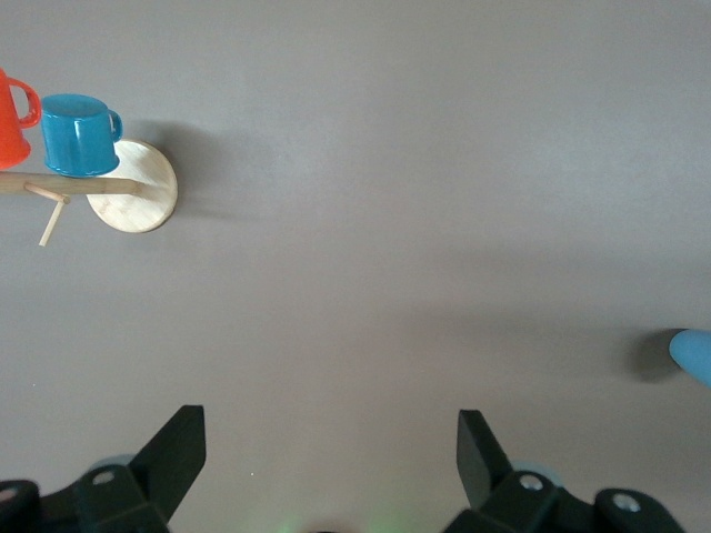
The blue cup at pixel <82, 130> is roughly 8.5 centimetres across.
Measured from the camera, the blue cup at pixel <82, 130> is 45.2 centimetres away.
